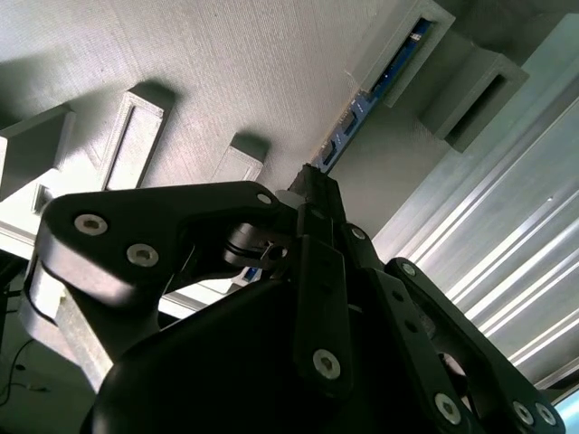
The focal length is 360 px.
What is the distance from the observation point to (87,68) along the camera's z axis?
15.2cm

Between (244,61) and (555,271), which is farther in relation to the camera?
(555,271)

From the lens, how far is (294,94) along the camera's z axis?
155 mm

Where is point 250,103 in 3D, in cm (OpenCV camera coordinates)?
(-1.7, -4.9, 15.8)

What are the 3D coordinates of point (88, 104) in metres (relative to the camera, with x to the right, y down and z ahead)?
(-0.090, -0.050, 0.160)

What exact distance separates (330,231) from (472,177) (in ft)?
0.342

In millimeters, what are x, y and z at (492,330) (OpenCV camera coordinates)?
(137, 78, 238)

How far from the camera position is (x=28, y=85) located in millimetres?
157

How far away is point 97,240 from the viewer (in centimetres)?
7.1

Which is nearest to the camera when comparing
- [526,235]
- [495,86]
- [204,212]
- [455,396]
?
[455,396]

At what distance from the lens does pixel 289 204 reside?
0.128 metres

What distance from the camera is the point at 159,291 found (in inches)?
2.88

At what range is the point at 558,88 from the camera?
0.515 ft

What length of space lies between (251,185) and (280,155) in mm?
56

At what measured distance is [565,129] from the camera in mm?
167

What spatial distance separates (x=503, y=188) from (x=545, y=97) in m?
0.046

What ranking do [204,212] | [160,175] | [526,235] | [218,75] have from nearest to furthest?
1. [204,212]
2. [218,75]
3. [160,175]
4. [526,235]

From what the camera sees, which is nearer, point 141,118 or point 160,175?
point 141,118

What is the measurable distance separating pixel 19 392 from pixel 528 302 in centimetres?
202.7

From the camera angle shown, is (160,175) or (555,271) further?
(555,271)

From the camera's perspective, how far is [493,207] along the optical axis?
0.189 m

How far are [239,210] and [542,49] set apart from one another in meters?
0.145

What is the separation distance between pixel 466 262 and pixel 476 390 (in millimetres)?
132
